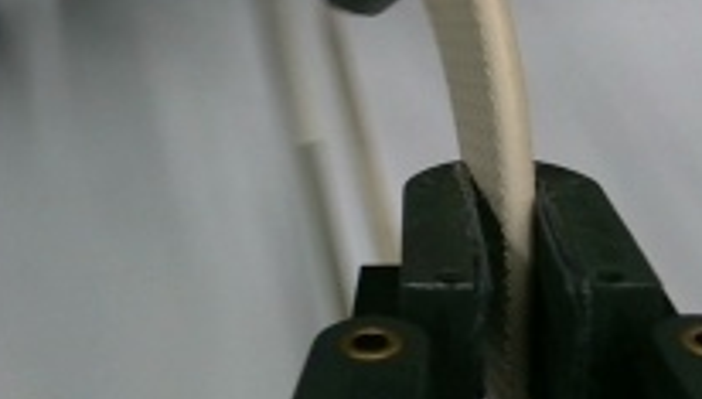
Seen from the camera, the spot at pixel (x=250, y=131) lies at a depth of 29.0cm.
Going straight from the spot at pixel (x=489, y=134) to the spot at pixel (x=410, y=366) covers 3.7cm.
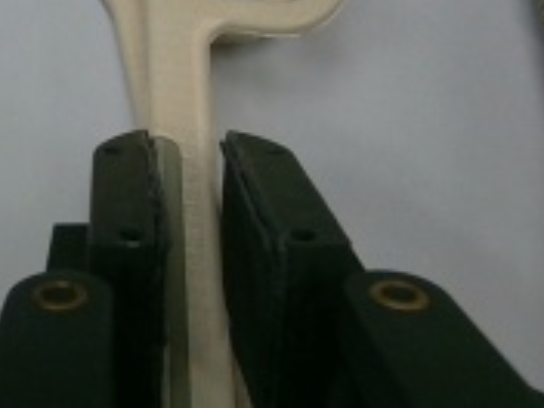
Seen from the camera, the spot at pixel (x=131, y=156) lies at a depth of 9.2cm.
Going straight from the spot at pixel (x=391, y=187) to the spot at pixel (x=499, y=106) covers 2.0cm.
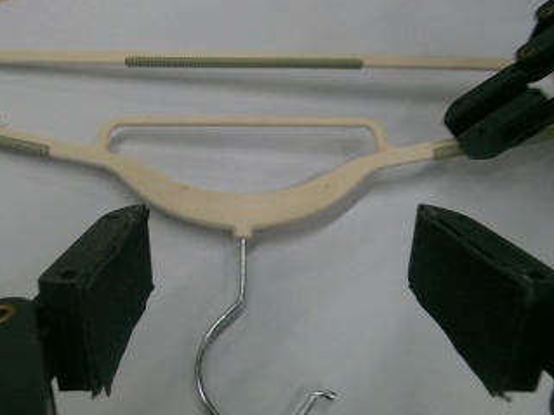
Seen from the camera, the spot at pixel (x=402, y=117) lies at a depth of 25.2cm.
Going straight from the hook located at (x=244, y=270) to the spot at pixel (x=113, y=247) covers 10.0cm.
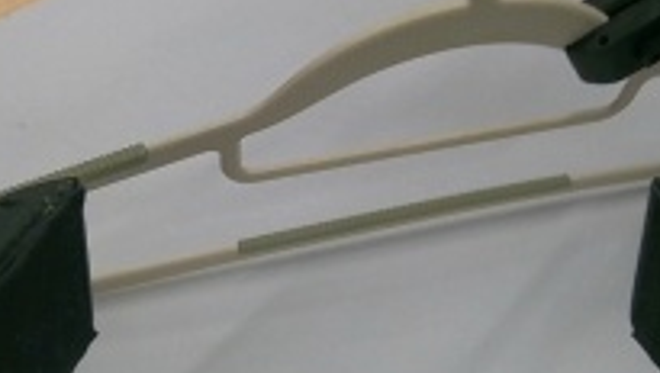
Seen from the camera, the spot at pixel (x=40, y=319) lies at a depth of 8.1cm.
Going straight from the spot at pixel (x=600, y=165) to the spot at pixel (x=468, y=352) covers 12.8cm.
